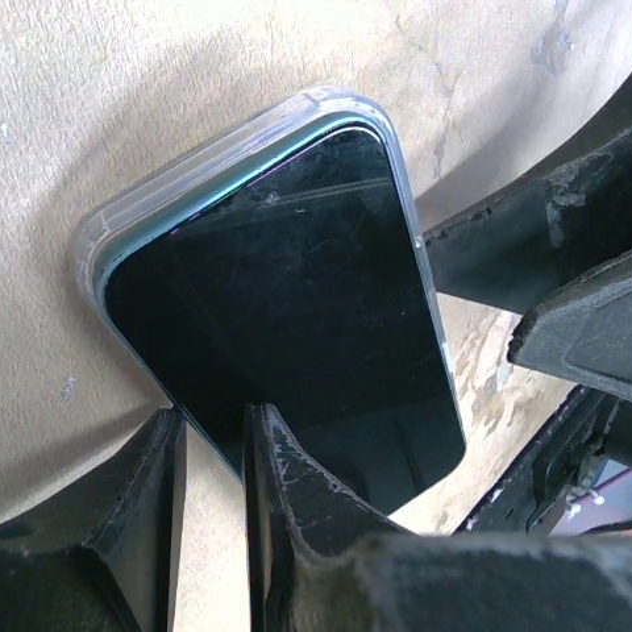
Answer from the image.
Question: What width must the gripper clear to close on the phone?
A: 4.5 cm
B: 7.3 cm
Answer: B

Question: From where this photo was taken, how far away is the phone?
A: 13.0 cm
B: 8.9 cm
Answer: A

